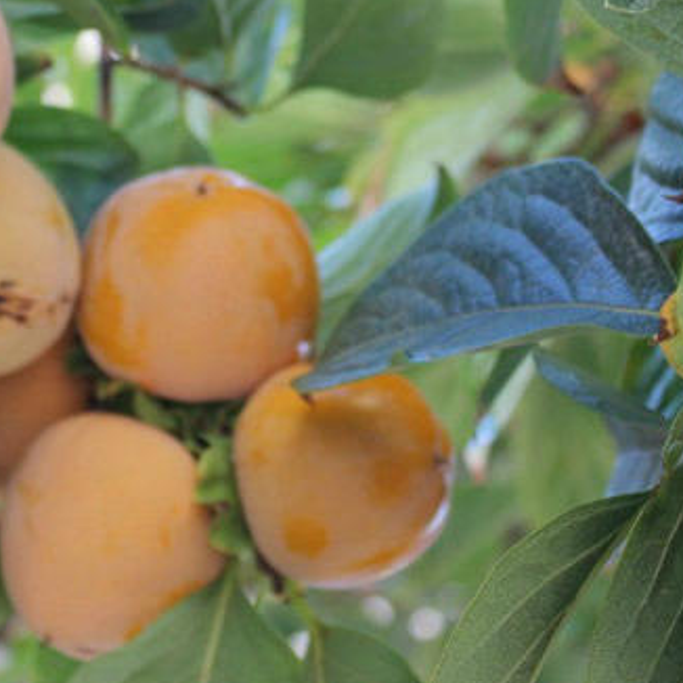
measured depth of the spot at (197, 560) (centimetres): 66.4
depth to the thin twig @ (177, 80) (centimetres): 79.3
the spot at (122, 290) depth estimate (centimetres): 67.2
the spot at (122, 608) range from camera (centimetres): 65.7
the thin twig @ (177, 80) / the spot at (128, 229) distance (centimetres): 12.3
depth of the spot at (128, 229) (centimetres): 68.0
